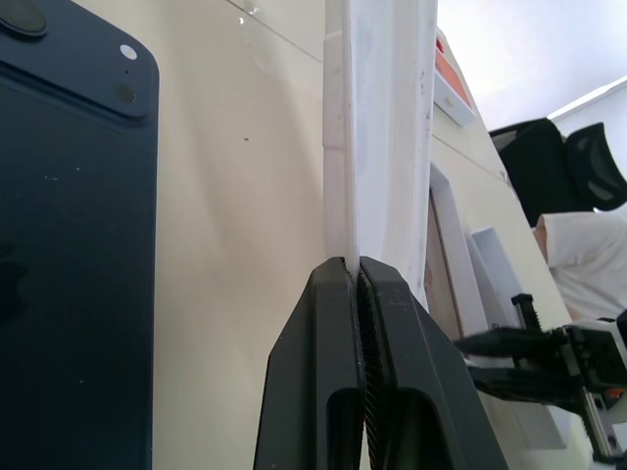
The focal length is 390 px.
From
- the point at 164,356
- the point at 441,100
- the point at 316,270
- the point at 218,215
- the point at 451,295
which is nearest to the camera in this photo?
the point at 316,270

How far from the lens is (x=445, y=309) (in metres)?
0.28

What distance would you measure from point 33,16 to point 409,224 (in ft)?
0.47

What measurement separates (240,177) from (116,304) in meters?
0.08

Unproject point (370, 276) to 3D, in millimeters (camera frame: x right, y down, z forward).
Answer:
(12, 8, 81)

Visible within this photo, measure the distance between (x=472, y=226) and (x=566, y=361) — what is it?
203 mm

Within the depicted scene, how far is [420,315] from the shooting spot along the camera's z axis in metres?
0.07

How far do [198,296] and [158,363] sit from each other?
0.03 meters

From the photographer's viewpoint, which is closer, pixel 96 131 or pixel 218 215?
pixel 96 131

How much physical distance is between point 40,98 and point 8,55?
0.01m

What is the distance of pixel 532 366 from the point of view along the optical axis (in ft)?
0.82

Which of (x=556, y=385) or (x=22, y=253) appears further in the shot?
(x=556, y=385)

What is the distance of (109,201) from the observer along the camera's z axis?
0.379 feet

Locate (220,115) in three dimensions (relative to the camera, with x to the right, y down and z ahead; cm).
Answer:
(-4.3, -5.8, 18.0)

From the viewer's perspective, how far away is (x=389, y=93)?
13.9cm

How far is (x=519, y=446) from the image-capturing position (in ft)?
0.91

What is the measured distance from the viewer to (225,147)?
0.570 ft

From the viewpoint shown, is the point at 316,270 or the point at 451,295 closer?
the point at 316,270

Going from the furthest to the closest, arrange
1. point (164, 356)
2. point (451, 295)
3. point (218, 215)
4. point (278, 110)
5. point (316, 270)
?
point (451, 295)
point (278, 110)
point (218, 215)
point (164, 356)
point (316, 270)

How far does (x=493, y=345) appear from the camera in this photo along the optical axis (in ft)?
0.77

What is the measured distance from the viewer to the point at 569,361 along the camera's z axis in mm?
232

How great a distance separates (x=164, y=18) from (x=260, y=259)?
0.400 ft

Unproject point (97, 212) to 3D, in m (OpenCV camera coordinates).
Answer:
(-0.063, -0.008, 0.111)
